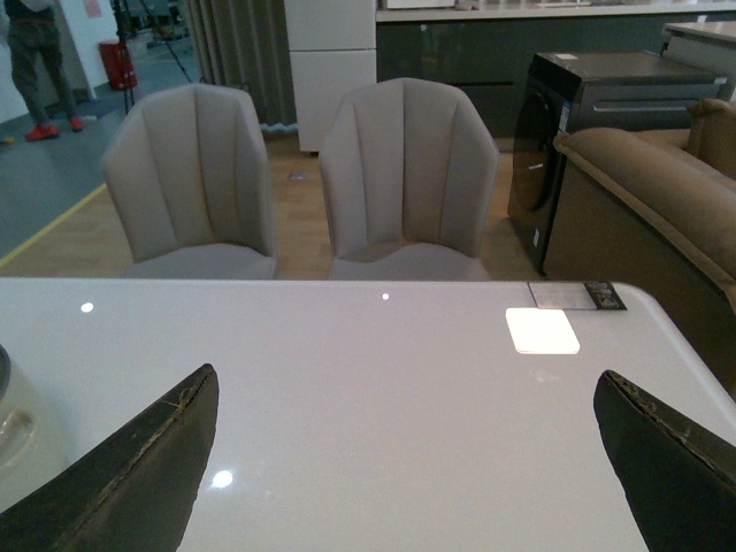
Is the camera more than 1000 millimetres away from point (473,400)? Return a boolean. false
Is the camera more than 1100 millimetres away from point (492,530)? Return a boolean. false
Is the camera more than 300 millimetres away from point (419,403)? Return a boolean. true
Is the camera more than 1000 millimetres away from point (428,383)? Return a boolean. false
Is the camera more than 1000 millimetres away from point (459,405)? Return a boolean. false
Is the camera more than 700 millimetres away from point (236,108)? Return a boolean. true
